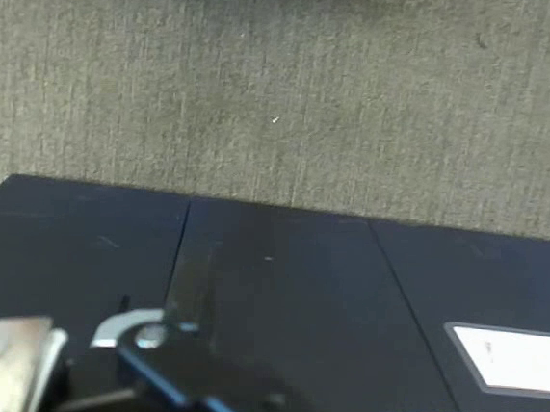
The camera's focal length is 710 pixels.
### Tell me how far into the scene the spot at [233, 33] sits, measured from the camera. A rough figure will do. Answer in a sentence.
In camera coordinates, the spot at [233, 33] has a depth of 1.3 metres.

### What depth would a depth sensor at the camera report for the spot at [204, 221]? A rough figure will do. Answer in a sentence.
The spot at [204, 221] lies at roughly 1.1 metres from the camera.

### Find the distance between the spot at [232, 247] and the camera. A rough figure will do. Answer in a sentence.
Looking through the camera, the spot at [232, 247] is about 1.0 metres away.

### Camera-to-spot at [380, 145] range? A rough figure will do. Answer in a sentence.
In this image, the depth of the spot at [380, 145] is roughly 1.3 metres.

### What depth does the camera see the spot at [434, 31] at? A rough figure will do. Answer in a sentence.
The picture puts the spot at [434, 31] at a depth of 1.3 metres.

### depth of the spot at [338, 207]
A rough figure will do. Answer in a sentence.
The distance between the lens and the spot at [338, 207] is 1.4 metres.

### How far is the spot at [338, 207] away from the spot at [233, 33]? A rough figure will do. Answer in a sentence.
A straight line from the spot at [338, 207] to the spot at [233, 33] would be 0.4 metres long.

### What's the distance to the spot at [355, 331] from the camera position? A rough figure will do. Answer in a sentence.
The depth of the spot at [355, 331] is 0.8 metres.

